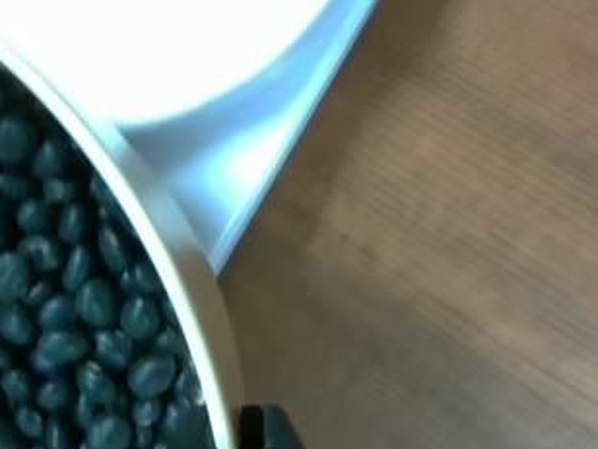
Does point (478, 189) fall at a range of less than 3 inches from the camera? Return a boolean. false
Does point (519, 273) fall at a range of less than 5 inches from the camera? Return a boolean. false
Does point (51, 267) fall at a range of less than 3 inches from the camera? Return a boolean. false
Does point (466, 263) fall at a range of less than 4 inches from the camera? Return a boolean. false
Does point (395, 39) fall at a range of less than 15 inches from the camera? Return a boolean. true
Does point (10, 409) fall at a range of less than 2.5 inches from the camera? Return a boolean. false
